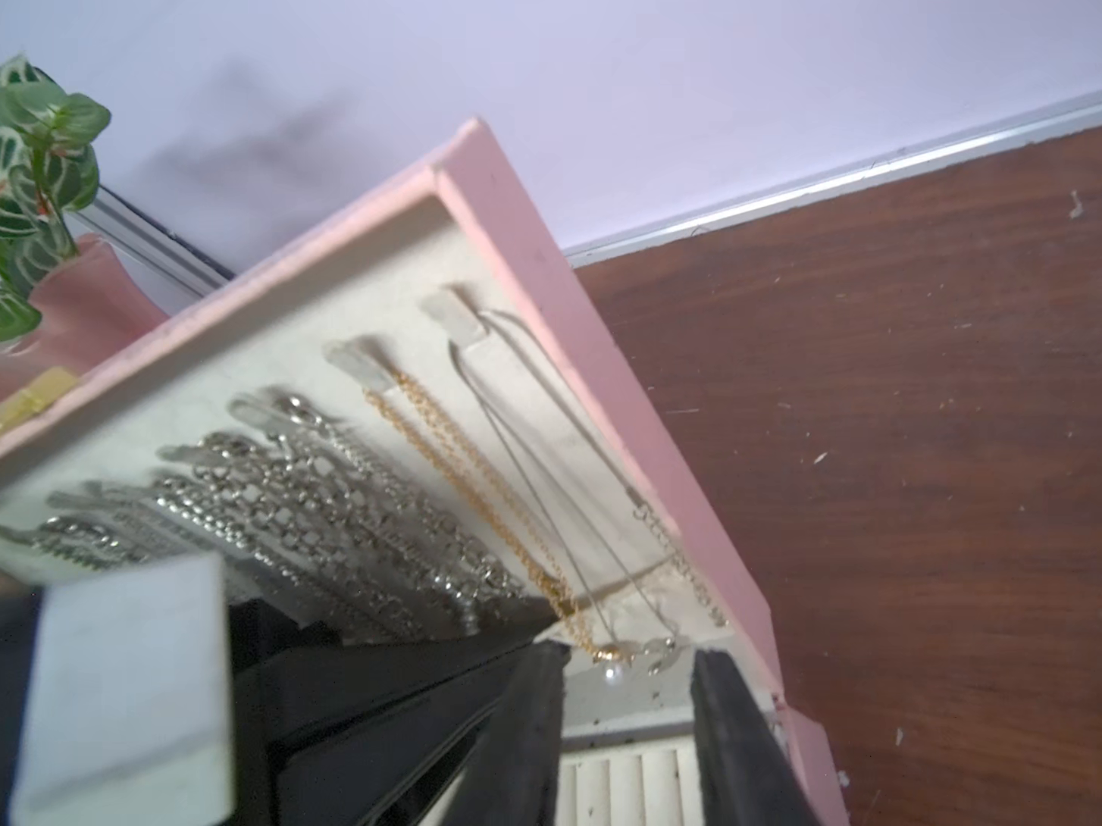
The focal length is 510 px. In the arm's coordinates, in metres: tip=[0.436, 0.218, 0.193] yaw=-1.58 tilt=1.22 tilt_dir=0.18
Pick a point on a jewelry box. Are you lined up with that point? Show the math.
Jewelry box: at (387, 426)
Going straight down, the gripper lands at: (793, 766)
Offset right in the picture ~ -0.045 m
Offset up in the picture ~ 0.046 m
Picture right, in the arm's axes = (cos(yaw), sin(yaw)) = (cos(-1.58), sin(-1.58)) = (-0.009, -1.000)
Picture up, in the arm's axes = (-sin(yaw), cos(yaw)) = (1.000, -0.009)
Move = offset right * picture right + offset up * picture up = -0.045 * (-0.009, -1.000) + 0.046 * (1.000, -0.009) = (0.046, 0.045) m
New position = tip + move = (0.436, 0.218) + (0.046, 0.045) = (0.482, 0.263) m
Length of the move = sqrt(0.046**2 + 0.045**2) = 0.064 m
Lined up (within 0.02 m)? 0.064 >= 0.02, so no
